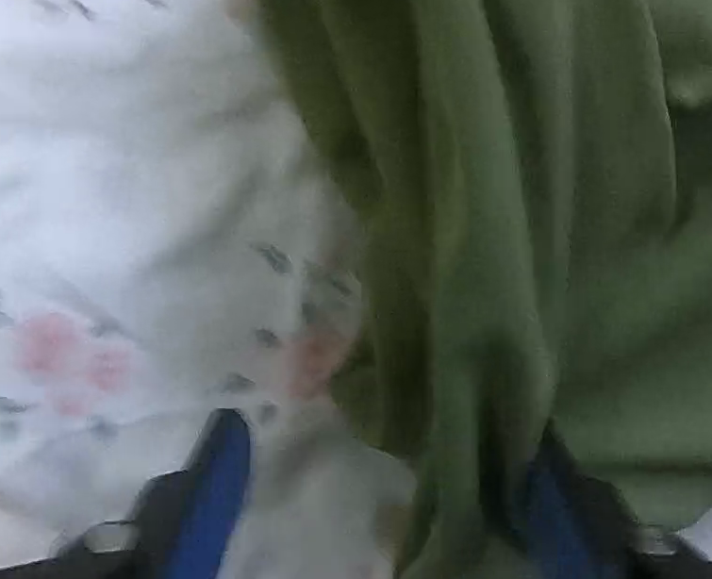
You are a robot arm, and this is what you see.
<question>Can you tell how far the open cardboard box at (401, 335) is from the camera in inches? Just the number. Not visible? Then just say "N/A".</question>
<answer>N/A</answer>
